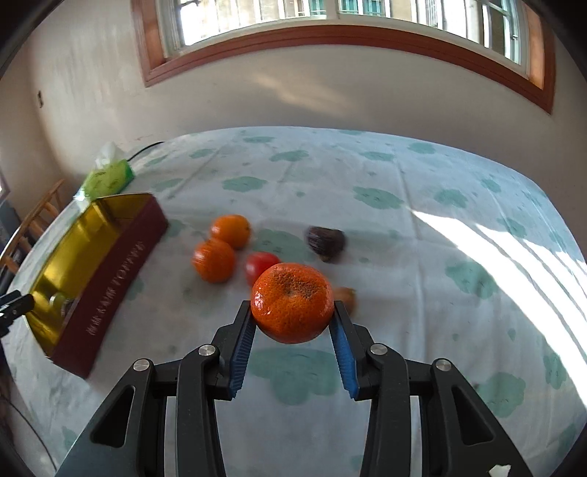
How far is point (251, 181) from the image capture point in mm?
319

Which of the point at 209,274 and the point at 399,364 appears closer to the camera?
the point at 399,364

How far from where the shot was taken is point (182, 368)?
6.4cm

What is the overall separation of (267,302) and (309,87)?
68.6 cm

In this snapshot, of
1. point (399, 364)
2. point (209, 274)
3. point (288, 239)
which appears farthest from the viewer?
point (288, 239)

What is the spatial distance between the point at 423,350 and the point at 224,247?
18.7 cm

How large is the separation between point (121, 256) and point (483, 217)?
0.458 metres

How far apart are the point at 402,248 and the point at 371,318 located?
0.086m

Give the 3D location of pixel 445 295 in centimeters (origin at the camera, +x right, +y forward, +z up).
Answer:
(14.1, 16.8, -4.2)

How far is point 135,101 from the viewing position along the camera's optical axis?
695 mm

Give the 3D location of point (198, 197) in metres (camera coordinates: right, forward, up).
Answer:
(-0.136, 0.305, 0.075)

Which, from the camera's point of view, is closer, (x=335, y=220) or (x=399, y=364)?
(x=399, y=364)

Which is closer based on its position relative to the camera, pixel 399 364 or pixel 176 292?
pixel 399 364

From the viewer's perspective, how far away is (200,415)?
4.6 centimetres

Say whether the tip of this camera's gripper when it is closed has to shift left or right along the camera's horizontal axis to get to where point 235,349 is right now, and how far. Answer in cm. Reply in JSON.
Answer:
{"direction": "left", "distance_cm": 2.3}

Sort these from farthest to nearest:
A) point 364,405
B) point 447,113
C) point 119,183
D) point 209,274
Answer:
1. point 447,113
2. point 119,183
3. point 209,274
4. point 364,405

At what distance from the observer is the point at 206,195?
0.307 m

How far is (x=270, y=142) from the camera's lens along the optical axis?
0.419 metres

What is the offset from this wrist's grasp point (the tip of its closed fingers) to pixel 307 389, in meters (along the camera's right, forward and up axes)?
(0.010, 0.005, -0.060)

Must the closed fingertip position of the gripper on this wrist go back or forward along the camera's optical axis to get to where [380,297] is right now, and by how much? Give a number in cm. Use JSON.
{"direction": "forward", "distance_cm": 4.8}

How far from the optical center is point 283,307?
0.097m

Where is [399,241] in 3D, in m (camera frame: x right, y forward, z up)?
(0.112, 0.216, 0.008)

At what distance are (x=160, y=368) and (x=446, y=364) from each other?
0.107m

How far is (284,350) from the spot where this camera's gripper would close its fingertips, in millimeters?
47

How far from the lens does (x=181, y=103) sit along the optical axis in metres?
0.682

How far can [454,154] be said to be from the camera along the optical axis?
14.15 inches

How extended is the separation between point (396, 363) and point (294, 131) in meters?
0.487
